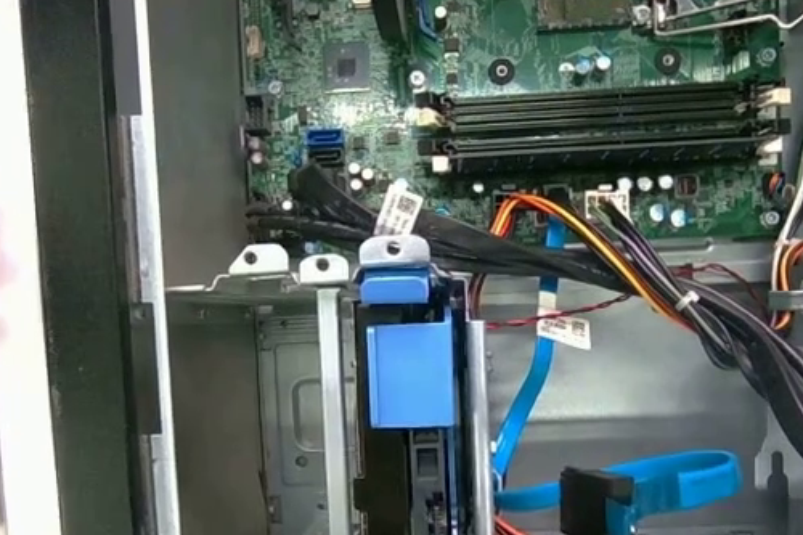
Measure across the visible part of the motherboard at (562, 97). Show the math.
True size ~ 23.1 cm
Opposite edges: (246, 97), (773, 97)
Size in pixels = 773 - 246 = 527 px
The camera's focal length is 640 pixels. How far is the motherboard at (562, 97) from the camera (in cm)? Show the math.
Distance = focal length * true size / size in pixels = 640 * 23.1 / 527 = 28.1 cm
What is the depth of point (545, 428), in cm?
31.7
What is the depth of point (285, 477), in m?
0.320
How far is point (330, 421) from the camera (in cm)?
16.5
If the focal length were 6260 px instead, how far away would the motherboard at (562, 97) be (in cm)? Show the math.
Distance = focal length * true size / size in pixels = 6260 * 23.1 / 527 = 274.4 cm
